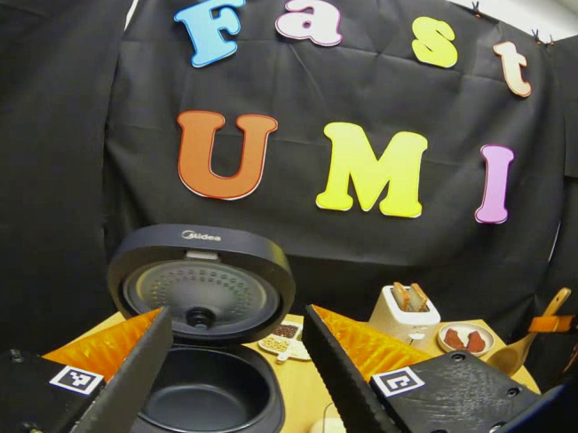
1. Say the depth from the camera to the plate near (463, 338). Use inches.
23.1 in
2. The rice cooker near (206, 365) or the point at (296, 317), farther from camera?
The point at (296, 317)
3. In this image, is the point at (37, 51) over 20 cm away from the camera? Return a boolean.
True
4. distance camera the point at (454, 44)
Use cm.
71.7 cm
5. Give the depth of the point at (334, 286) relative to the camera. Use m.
0.850 m
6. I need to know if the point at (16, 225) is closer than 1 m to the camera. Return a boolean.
True
